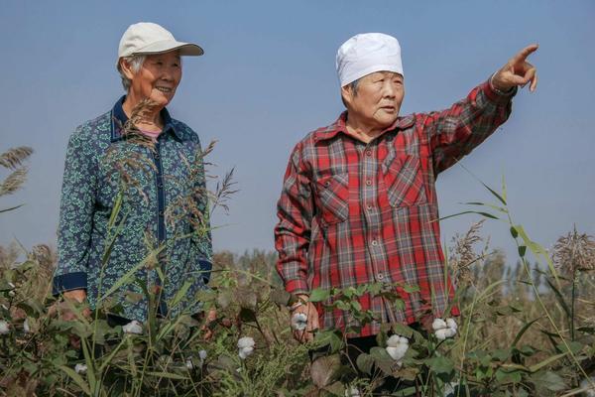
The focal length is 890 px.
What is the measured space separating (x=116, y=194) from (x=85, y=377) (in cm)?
102

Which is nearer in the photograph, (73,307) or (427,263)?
(73,307)

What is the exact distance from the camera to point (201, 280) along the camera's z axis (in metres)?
3.61

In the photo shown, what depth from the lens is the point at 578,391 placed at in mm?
2371

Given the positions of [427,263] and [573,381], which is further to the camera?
[427,263]

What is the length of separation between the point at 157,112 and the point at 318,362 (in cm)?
159

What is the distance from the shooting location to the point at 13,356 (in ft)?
9.42

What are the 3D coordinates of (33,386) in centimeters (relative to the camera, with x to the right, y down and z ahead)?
(-77, 55, 261)

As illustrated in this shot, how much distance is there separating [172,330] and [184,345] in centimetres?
8

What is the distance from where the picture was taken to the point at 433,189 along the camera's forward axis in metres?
3.50

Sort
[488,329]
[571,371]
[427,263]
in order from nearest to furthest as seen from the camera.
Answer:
[571,371]
[427,263]
[488,329]

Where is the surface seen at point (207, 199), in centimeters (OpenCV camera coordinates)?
(-29, 0, 284)

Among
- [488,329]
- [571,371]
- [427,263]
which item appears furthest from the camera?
[488,329]

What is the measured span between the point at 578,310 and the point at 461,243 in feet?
10.3

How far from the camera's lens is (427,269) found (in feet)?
10.9

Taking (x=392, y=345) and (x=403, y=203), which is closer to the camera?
(x=392, y=345)

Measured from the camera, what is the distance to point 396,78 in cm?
352

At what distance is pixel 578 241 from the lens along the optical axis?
2.56m

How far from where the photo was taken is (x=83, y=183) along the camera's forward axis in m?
3.63

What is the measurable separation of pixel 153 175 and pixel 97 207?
0.90 feet

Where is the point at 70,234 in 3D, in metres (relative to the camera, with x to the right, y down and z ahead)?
(-0.91, 0.14, 3.57)

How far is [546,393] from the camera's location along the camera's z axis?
245 centimetres

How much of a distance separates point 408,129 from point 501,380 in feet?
4.33
